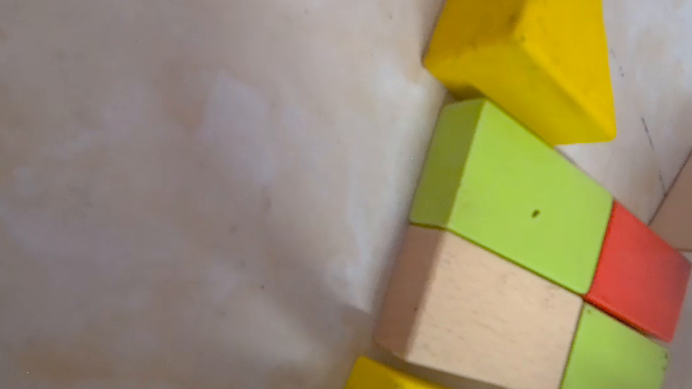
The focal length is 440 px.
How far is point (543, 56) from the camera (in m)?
0.087
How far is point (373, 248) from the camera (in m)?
0.107
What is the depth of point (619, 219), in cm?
13.3
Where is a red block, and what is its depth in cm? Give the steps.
Position in the image: (640, 282)
Endpoints: (627, 323), (654, 232)
Apparent span = √((654 − 627)² + (323 − 232)²) = 95 px
Physical span ≈ 3.0 cm
Distance from the camera = focal length × physical span / apparent span = 440 × 3.0 / 95 = 13.9 cm
